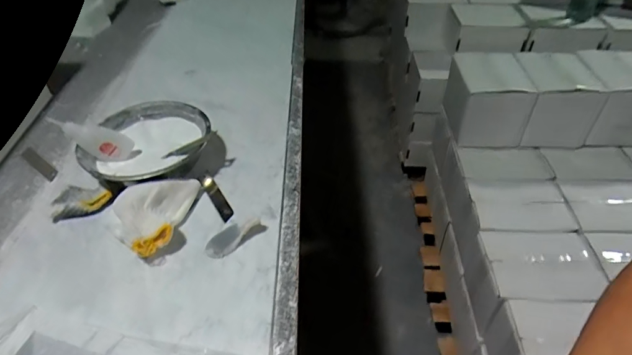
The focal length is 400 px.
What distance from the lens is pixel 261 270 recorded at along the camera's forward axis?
0.440 meters

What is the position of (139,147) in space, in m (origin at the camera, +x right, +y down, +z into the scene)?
(-0.251, -0.043, 0.577)

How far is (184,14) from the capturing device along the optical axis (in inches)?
41.61

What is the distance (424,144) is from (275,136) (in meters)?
1.109

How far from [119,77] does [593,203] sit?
114.4cm

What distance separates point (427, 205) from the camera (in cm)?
150.1

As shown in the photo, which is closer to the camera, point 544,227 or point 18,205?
point 18,205

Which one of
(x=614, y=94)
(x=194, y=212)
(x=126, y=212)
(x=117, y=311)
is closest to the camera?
(x=117, y=311)

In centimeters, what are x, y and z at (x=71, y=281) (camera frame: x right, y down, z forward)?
(-26.1, 11.1, 43.1)

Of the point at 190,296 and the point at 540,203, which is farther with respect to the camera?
the point at 540,203

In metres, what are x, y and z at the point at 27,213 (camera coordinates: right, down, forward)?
(-0.380, 0.047, 0.533)

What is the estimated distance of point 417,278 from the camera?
4.398 ft

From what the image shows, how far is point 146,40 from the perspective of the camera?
37.48 inches

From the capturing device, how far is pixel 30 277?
0.437 metres

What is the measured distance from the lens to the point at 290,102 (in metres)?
0.710

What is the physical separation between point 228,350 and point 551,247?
84.9 cm

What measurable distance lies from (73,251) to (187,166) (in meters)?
0.162

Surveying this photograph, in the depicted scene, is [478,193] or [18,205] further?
[478,193]

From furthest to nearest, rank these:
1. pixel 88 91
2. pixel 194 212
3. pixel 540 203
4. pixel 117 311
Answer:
pixel 540 203 > pixel 88 91 > pixel 194 212 > pixel 117 311

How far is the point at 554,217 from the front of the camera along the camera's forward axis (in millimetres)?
973

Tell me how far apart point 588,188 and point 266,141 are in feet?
3.025

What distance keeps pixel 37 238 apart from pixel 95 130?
14.8 centimetres

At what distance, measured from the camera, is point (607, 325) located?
29.9 centimetres
